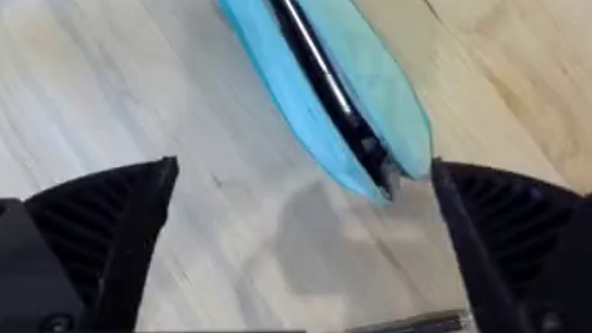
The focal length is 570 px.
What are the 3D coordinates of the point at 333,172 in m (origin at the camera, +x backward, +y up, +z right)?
(-0.385, -0.004, 0.026)

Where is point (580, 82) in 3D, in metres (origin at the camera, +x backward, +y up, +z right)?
(-0.402, 0.060, 0.204)

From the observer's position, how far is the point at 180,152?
451 millimetres

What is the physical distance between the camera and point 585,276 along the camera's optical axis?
0.120 meters

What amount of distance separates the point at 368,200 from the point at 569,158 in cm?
14.7

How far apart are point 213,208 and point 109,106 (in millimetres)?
120

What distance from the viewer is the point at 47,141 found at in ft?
1.541

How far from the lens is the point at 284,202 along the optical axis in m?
0.438

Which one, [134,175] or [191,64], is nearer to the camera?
[134,175]

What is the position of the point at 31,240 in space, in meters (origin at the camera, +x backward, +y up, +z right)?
(-0.136, -0.017, -0.062)

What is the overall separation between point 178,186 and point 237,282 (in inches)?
3.46

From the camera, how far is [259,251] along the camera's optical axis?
442 mm

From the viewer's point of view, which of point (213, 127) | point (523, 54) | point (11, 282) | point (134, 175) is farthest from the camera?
point (213, 127)

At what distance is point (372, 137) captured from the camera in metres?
0.373

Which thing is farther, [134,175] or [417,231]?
[417,231]

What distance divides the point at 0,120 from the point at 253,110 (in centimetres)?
21.8

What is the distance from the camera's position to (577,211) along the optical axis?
0.140m

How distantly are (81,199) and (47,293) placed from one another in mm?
42

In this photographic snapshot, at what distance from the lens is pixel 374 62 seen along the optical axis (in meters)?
0.353

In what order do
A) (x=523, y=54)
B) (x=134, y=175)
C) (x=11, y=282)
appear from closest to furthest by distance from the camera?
(x=11, y=282)
(x=134, y=175)
(x=523, y=54)

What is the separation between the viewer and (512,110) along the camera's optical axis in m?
0.410

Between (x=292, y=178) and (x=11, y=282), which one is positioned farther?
(x=292, y=178)

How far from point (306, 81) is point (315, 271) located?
0.511ft
